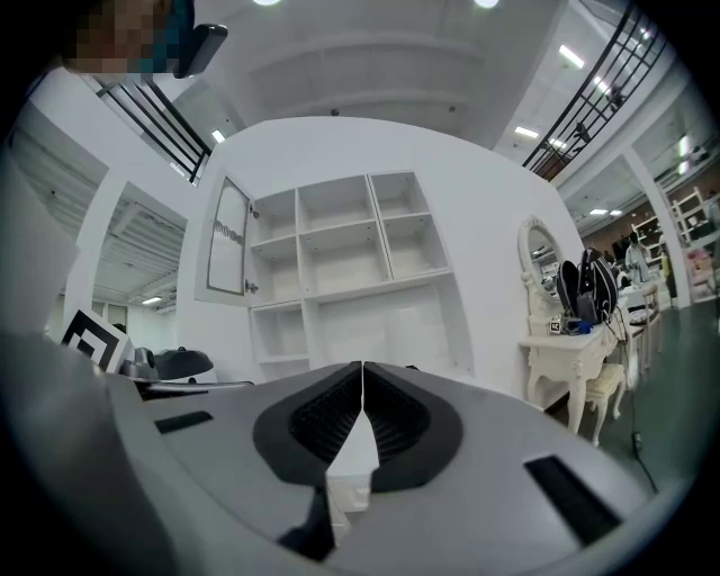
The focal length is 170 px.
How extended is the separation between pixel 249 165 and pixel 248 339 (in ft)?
5.413

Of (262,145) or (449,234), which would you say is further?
(262,145)

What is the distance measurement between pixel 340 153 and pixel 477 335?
1.758 meters

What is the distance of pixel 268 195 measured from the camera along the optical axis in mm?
878

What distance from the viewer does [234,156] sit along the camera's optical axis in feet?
4.599

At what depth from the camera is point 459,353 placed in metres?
0.783

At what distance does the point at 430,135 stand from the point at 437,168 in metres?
0.526

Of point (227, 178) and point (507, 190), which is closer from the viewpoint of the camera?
point (227, 178)

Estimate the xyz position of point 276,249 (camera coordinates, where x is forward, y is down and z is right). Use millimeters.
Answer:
(897, -200, -490)

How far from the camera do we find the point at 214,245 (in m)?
0.555

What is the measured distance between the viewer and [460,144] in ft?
4.174

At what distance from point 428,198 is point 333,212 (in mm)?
621

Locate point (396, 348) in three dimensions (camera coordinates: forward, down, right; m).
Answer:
(0.518, 0.204, 0.109)

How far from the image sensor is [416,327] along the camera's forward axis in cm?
51.6

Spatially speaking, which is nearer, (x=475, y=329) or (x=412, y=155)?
(x=475, y=329)

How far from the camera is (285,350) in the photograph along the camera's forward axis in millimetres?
938

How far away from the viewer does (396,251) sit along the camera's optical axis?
1.029 metres
